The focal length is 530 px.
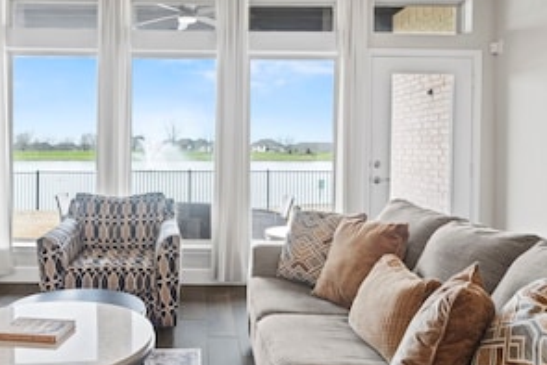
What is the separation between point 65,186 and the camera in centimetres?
455

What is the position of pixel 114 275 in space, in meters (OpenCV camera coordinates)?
(-1.05, 0.60, 3.36)

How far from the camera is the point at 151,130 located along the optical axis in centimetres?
457

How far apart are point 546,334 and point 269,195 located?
11.6ft

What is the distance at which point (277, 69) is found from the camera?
4.70 metres

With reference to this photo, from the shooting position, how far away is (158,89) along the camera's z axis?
454cm

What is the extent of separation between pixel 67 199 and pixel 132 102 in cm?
104

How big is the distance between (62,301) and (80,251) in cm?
120

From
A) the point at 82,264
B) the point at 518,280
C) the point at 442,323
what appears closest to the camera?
the point at 442,323

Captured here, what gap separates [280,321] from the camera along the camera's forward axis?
2350mm

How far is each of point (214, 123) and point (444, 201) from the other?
2.17 meters

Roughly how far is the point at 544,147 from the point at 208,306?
9.26 ft

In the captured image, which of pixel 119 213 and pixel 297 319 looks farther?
pixel 119 213

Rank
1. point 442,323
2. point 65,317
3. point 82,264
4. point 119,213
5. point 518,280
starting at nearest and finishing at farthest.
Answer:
point 442,323 → point 518,280 → point 65,317 → point 82,264 → point 119,213

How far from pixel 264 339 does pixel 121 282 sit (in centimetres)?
148

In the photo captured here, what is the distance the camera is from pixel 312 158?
15.9 feet

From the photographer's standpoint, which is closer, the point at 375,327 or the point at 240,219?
the point at 375,327

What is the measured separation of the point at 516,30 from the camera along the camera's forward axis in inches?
183

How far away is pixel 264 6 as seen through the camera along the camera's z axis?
4.68 m

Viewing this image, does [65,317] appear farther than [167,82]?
No

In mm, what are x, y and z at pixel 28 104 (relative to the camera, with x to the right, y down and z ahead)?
(-2177, -689, 4403)

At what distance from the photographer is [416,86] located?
4892mm

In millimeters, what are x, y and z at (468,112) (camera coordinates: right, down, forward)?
(1690, -638, 4968)
